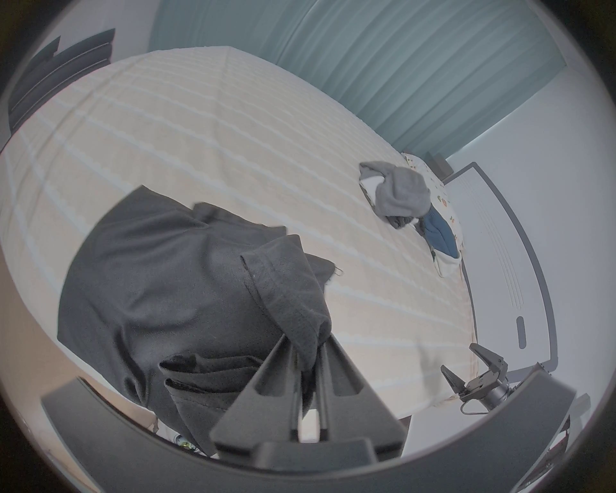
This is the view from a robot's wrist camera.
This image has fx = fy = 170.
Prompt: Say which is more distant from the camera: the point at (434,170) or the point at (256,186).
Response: The point at (434,170)

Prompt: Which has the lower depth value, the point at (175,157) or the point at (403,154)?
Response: The point at (175,157)

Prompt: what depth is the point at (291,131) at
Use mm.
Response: About 389 millimeters

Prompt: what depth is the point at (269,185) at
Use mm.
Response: About 274 millimeters

